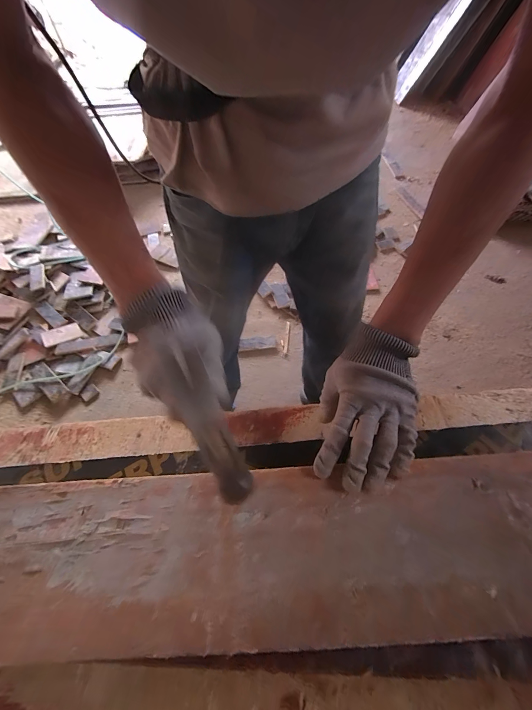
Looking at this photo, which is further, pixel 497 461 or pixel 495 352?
pixel 495 352

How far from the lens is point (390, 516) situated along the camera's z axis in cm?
29.8

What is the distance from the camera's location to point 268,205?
385 millimetres

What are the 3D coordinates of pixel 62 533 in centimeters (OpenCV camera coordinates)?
(-21.5, 18.9, 30.6)

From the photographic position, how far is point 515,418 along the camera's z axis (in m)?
0.427

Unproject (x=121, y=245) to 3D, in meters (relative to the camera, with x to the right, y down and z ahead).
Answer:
(-0.147, -0.112, 0.296)

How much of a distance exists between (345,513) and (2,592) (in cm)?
34.5

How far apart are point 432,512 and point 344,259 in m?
0.395

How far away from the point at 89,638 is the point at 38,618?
5.4 cm

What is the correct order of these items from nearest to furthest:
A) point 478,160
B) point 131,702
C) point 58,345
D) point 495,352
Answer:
point 478,160, point 131,702, point 495,352, point 58,345

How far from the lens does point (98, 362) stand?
1.303 metres

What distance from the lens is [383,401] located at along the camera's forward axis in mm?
316

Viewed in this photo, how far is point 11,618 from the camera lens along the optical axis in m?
0.269

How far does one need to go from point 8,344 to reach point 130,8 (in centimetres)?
166.4

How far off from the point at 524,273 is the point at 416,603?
1.668m

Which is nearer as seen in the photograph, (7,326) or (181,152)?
(181,152)

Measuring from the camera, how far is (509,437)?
362mm

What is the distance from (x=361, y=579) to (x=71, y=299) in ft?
5.695

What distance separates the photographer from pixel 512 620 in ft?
0.833

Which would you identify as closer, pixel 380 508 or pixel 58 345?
pixel 380 508

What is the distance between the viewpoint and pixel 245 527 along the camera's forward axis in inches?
11.89

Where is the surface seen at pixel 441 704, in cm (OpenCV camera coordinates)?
(17.2, 34.3, 28.3)

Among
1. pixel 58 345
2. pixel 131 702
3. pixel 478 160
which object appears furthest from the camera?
pixel 58 345
